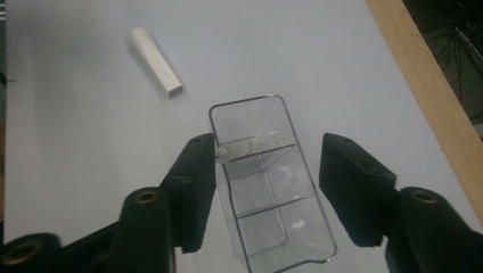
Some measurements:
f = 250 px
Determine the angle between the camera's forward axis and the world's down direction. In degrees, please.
21°
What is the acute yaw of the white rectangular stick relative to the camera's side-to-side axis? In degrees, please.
54°
